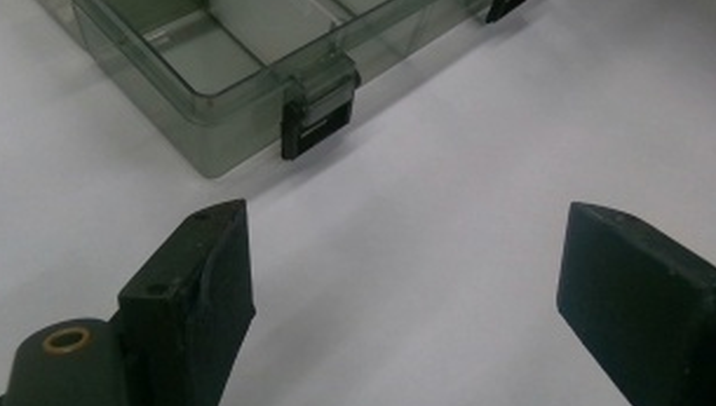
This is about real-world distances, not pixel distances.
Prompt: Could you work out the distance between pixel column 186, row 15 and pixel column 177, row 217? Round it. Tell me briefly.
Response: approx 3 inches

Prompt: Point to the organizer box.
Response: column 245, row 55

